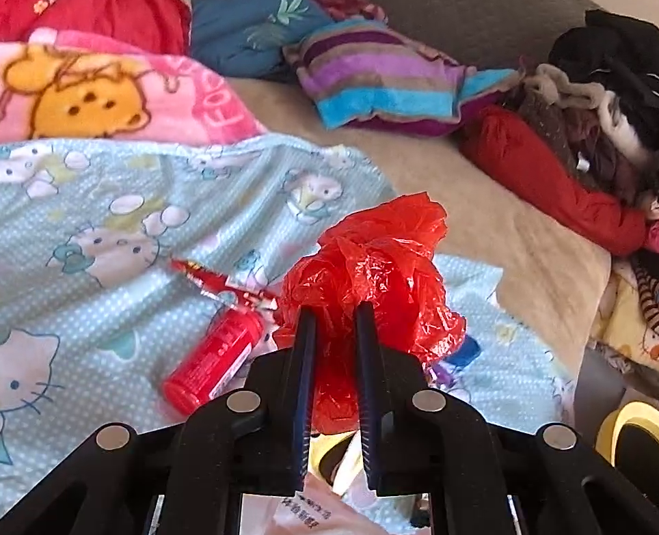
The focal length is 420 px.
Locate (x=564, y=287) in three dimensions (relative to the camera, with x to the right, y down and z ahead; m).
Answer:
(0.382, 0.042, 0.612)

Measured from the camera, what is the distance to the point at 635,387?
0.822 meters

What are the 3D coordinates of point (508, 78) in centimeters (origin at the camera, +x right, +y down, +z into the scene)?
(43.8, -45.1, 88.2)

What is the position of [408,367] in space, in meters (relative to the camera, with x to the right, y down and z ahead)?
(0.018, 0.024, 0.096)

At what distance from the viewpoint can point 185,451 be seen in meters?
0.065

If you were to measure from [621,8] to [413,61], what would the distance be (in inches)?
47.38

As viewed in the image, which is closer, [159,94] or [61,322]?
[61,322]

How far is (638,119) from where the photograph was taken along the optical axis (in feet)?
2.594

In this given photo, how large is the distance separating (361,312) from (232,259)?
0.877ft

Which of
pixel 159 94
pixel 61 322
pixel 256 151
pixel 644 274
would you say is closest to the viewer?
pixel 61 322

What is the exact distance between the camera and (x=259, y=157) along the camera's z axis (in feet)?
1.677

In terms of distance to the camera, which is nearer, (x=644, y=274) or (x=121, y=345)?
(x=121, y=345)

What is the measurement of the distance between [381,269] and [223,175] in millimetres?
380

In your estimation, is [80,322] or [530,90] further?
[530,90]

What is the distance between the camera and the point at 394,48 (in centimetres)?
76.4

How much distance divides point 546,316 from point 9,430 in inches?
23.71

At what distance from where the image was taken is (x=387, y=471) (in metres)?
0.069

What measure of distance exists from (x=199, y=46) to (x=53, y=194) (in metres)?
0.479

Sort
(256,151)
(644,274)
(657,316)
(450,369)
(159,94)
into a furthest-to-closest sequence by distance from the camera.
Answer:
(644,274)
(657,316)
(256,151)
(159,94)
(450,369)

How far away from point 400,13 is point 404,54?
90.4cm

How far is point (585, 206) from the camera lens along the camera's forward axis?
80.8cm

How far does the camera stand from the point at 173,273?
320 mm

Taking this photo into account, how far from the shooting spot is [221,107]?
0.534m
